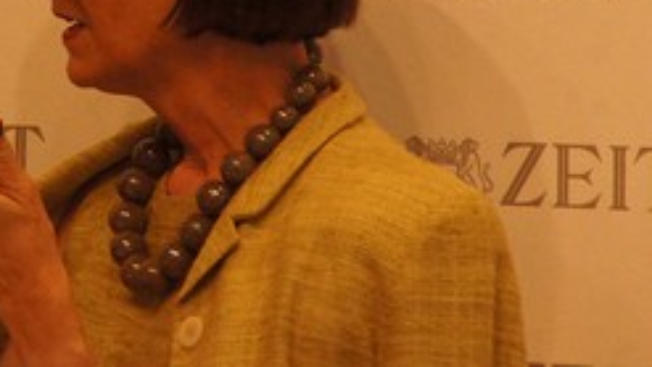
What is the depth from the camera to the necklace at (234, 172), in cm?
708.0
